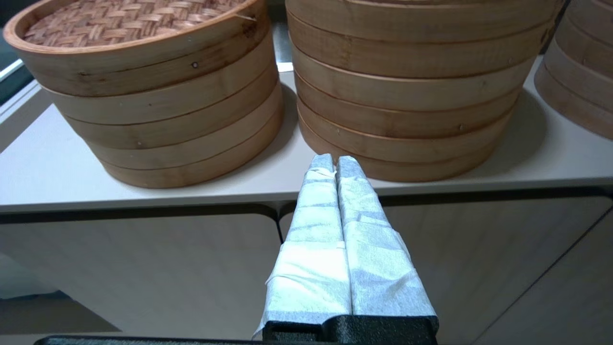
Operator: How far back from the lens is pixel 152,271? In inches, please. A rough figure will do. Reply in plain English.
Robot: The camera depth at pixel 152,271 is 20 inches.
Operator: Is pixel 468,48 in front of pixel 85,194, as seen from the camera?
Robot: Yes.
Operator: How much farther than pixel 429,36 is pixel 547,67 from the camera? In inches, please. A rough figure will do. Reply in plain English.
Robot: The difference in camera distance, pixel 547,67 minus pixel 429,36, is 7 inches.
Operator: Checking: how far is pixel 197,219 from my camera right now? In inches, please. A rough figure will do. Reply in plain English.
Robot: From the lens, pixel 197,219 is about 15 inches away.
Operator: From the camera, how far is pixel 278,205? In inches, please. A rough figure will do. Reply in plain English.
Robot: Pixel 278,205 sits 15 inches from the camera.
